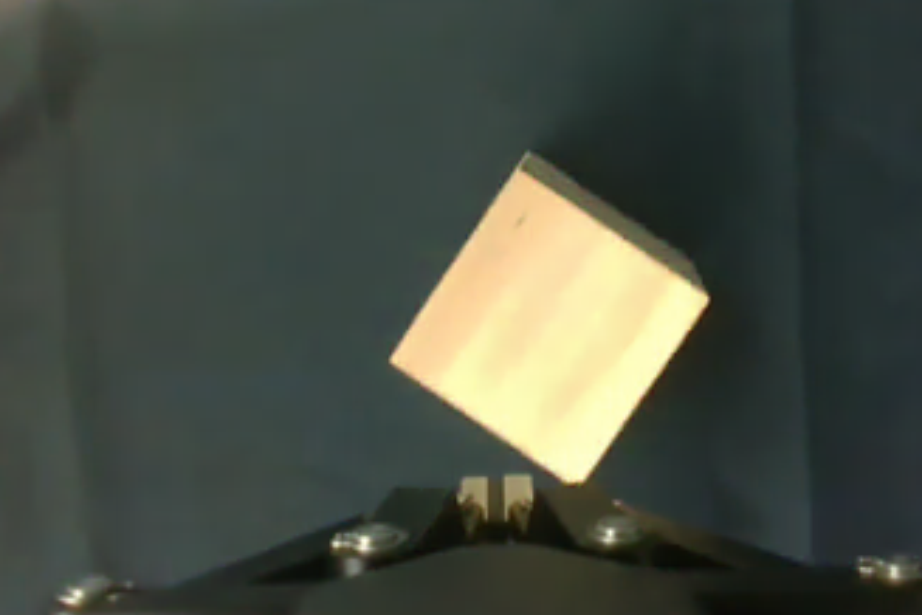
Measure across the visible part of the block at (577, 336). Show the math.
Physical span ≈ 5.8 cm
Endpoints: (459, 256), (647, 385)
Span in pixels = √((647 − 459)² + (385 − 256)²) = 228 px
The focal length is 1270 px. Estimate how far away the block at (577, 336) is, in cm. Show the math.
Depth = focal length × physical span / span in pixels = 1270 × 5.8 / 228 = 32.3 cm
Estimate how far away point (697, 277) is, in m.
0.358
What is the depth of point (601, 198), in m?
0.379
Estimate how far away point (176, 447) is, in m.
0.391
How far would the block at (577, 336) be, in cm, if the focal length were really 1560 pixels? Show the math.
Depth = focal length × physical span / span in pixels = 1560 × 5.8 / 228 = 39.7 cm
